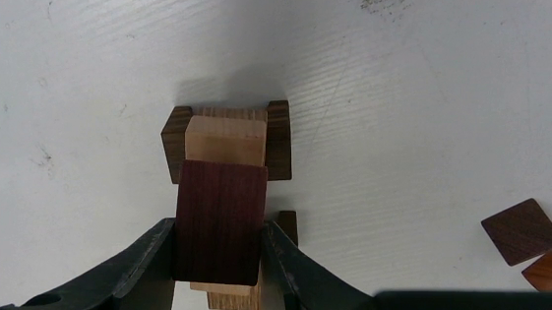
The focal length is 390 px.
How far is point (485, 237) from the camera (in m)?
0.23
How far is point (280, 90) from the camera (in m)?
0.19
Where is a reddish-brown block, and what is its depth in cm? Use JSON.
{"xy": [520, 231], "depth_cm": 21.6}
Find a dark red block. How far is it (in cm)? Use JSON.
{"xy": [220, 210], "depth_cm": 13.4}
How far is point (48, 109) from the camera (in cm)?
20.9
